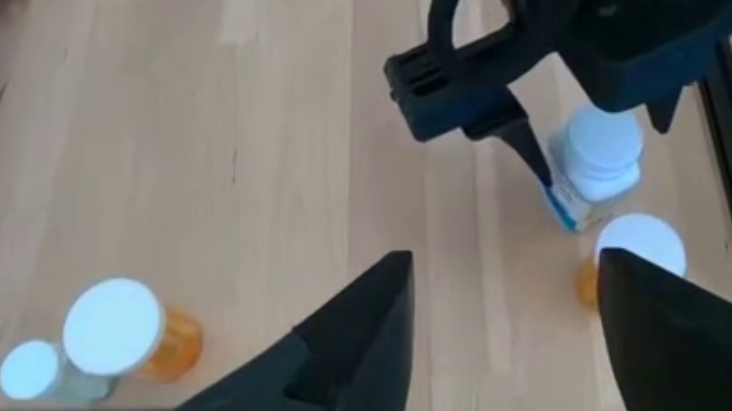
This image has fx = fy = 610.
To fit around the white round bottle cap at (30, 368), the fingers should spread 2.7 cm.
Looking through the camera, the white round bottle cap at (30, 368) is about 28.1 cm away.
